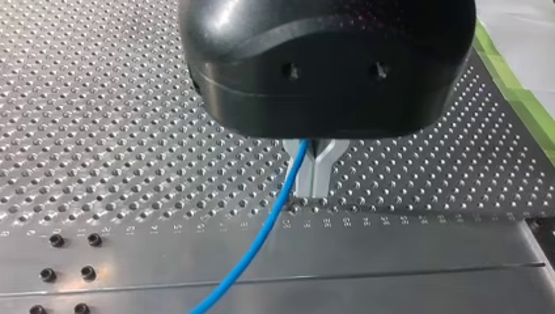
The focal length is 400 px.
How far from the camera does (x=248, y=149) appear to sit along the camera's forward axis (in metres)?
0.432

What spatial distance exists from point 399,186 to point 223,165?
0.618ft

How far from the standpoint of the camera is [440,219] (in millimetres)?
403

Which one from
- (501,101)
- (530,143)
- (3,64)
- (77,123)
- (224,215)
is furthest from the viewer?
(501,101)

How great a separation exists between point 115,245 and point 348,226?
0.691 ft

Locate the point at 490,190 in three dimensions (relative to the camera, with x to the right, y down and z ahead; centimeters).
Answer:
(22.9, 2.3, 44.0)

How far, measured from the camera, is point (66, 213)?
35.3 cm

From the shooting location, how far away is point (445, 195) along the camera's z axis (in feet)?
1.391

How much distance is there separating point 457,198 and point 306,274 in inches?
7.57

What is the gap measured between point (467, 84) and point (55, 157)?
0.524 meters

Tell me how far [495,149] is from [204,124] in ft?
1.139

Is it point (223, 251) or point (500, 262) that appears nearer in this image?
point (223, 251)

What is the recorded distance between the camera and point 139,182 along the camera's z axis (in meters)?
0.384

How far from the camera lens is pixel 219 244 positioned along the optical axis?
0.353 metres

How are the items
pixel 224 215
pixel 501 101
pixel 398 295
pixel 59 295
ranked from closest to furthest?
pixel 59 295 < pixel 398 295 < pixel 224 215 < pixel 501 101

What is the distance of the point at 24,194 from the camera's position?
1.181ft

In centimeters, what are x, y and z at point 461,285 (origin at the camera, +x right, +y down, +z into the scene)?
(16.1, 10.5, 35.9)

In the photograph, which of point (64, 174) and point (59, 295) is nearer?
point (59, 295)

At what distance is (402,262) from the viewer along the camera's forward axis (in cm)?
36.6

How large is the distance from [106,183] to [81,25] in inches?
10.80

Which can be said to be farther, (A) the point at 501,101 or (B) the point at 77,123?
(A) the point at 501,101

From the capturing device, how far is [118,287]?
0.318m

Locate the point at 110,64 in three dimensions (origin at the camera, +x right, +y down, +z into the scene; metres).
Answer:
(-0.211, -0.129, 0.491)
